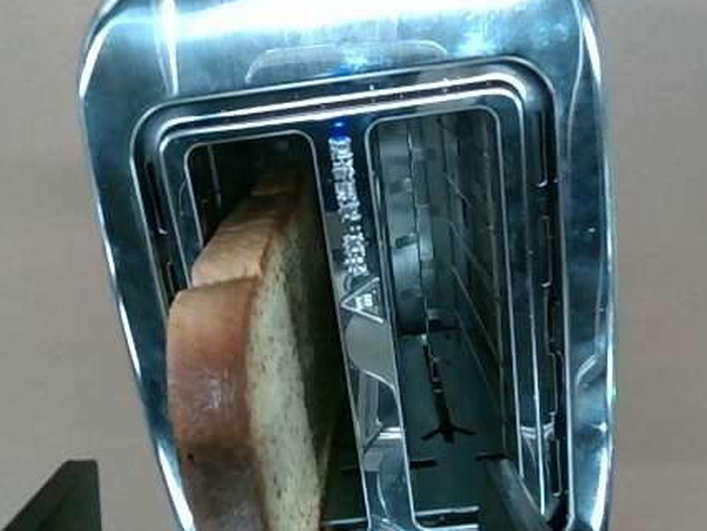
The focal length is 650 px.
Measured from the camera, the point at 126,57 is 16.9 cm away.
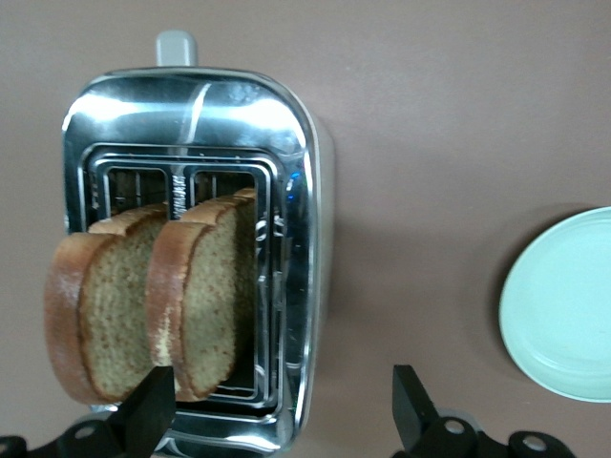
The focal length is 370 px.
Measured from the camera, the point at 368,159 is 36.9 cm away.
